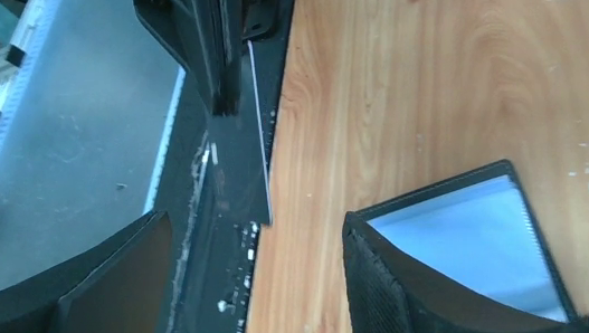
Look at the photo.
Is point 414,115 less than 70 cm away from where the picture was taken? Write 1 for yes and 0 for no. 1
Q: distance between point 393,97 and the held card at pixel 259,144? I need it in centimetres. 18.6
Depth reading at point 292,57? I need it in centimetres. 42.0
So how far away from us is the held card at pixel 259,144 in this picture? I need it in centimetres. 18.8
Give the depth of point 215,48 relative to the camera. I need it in centimetres. 16.9
